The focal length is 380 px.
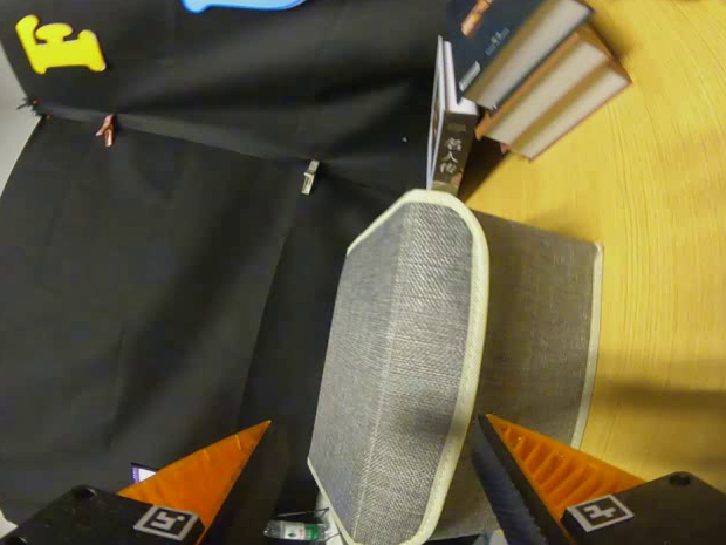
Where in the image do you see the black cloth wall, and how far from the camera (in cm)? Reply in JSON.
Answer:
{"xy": [149, 280], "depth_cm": 98.2}

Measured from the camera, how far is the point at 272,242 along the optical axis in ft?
3.425

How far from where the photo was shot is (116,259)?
0.986 meters

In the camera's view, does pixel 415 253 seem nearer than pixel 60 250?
Yes

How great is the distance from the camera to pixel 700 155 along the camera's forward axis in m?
0.177

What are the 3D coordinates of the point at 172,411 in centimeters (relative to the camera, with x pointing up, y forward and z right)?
(-43.4, 89.4, -52.3)

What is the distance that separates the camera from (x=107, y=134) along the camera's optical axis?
3.495 ft

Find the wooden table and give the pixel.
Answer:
(711, 185)

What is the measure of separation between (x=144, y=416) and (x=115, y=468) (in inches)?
9.71

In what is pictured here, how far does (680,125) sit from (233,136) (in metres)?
1.130

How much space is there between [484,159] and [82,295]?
3.762 ft

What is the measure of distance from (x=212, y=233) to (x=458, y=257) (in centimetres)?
96.5

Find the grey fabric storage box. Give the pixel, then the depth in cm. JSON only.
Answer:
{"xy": [546, 326], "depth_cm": 25.2}

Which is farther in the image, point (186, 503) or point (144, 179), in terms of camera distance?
point (144, 179)

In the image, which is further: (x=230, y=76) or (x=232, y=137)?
(x=232, y=137)

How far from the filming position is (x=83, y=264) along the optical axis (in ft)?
3.178

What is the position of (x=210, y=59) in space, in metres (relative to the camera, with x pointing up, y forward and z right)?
(0.599, 0.756, -0.385)

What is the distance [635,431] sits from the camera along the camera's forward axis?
7.91 inches

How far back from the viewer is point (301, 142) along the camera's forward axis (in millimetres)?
1036

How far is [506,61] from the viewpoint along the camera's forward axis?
265 millimetres
